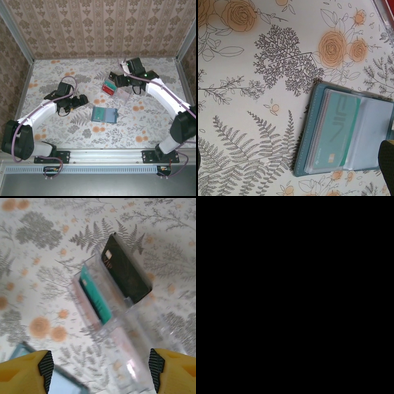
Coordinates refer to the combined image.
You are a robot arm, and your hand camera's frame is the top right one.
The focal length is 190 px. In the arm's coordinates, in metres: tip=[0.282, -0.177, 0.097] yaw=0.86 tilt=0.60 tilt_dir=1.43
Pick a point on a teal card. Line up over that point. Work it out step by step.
Teal card: pixel (337, 126)
Where the gripper would land: (241, 109)
Offset right in the picture ≈ 0.107 m
Offset up in the picture ≈ -0.034 m
Picture right, in the arm's axes = (cos(yaw), sin(yaw)) = (cos(0.86), sin(0.86)) = (0.652, 0.758)
Picture up, in the arm's axes = (-sin(yaw), cos(yaw)) = (-0.758, 0.652)
Move = offset right × picture right + offset up × picture up = 0.107 × (0.652, 0.758) + (-0.034) × (-0.758, 0.652) = (0.096, 0.059) m
Goal = tip + move = (0.282, -0.177) + (0.096, 0.059) = (0.378, -0.118) m
Length of the move = √(0.096² + 0.059²) = 0.113 m
Lined up to begin with (within 0.02 m)? 0.113 ≥ 0.02, so no
